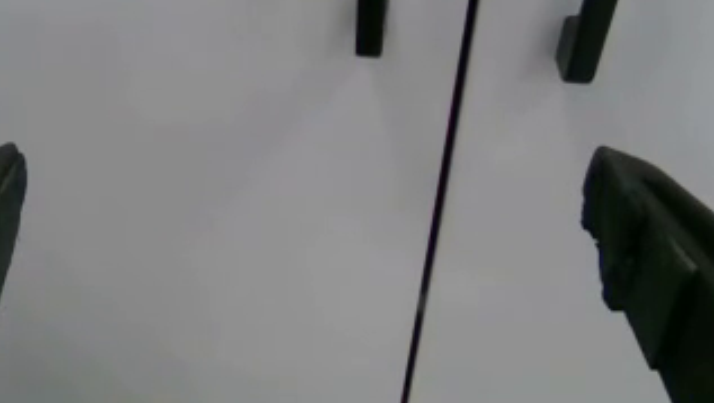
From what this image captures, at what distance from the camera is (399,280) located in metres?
0.410

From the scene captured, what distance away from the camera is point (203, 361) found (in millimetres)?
489

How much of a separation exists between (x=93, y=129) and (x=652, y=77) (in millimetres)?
266

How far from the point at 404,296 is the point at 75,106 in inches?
8.12

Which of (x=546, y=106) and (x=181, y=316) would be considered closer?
(x=546, y=106)

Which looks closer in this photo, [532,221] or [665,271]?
[665,271]

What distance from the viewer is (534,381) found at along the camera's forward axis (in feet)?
1.466

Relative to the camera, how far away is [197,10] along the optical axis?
32.2cm

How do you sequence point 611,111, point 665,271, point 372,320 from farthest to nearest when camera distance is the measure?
point 372,320 → point 611,111 → point 665,271

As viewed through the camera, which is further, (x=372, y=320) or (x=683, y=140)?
(x=372, y=320)

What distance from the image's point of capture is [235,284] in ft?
1.431

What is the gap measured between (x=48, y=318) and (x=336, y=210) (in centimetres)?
23.8

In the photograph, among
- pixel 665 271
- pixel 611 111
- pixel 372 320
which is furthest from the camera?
pixel 372 320

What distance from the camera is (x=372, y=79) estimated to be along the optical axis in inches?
13.04

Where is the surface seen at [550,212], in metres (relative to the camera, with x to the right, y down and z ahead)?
(0.091, 0.005, 0.367)

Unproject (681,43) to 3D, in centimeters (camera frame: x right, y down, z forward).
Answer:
(12.5, -6.2, 30.3)

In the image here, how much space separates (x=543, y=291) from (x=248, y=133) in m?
0.175

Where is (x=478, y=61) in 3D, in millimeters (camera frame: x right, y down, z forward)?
(50, -59, 319)

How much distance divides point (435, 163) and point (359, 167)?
0.037 m

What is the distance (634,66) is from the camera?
31.2 cm

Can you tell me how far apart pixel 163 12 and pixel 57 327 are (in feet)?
0.886

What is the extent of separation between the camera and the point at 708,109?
1.050ft

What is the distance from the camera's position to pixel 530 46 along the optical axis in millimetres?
311
